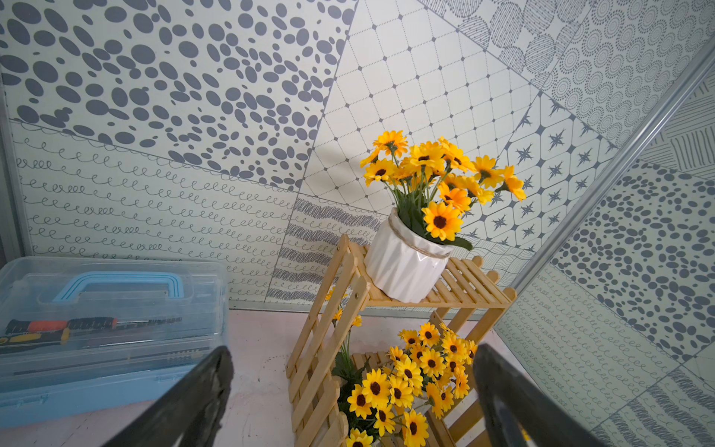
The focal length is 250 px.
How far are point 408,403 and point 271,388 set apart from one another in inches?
9.97

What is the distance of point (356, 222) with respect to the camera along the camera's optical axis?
0.552m

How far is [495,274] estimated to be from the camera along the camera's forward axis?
0.453 m

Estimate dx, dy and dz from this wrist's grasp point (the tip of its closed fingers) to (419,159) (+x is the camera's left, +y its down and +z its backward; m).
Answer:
(-0.062, -0.101, -0.139)

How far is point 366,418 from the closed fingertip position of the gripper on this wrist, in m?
0.281

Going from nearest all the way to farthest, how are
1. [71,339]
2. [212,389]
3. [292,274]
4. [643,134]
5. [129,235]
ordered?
[212,389] → [71,339] → [129,235] → [292,274] → [643,134]

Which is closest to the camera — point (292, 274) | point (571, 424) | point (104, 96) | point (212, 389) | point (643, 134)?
point (571, 424)

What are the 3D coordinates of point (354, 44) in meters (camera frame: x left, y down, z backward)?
(-0.002, -0.250, -0.386)

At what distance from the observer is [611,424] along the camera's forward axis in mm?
619

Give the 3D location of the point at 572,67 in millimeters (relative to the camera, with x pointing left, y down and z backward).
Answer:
(-451, -288, -512)

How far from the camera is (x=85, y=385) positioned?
0.292m

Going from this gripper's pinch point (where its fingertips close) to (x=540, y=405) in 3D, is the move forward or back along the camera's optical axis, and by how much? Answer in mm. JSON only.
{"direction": "back", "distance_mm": 30}

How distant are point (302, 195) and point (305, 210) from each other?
0.110ft

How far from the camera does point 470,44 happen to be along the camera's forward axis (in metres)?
0.434

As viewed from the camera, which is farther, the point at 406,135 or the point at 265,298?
the point at 265,298

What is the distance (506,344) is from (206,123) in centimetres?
105.4

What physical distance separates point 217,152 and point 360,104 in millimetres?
248

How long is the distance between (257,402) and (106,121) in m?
0.450

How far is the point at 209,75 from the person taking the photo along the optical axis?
0.354m

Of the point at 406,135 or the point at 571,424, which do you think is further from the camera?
the point at 406,135

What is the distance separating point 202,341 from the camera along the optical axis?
0.362 meters

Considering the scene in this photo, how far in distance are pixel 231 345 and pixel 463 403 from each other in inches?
20.01

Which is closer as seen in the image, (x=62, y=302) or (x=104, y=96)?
(x=62, y=302)

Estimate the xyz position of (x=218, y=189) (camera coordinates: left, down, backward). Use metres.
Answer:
(0.234, -0.046, -0.434)

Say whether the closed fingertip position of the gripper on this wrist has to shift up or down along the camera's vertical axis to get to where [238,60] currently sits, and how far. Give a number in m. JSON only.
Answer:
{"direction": "up", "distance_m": 0.260}

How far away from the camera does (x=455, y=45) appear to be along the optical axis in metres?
0.428

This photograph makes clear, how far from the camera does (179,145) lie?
38.6 cm
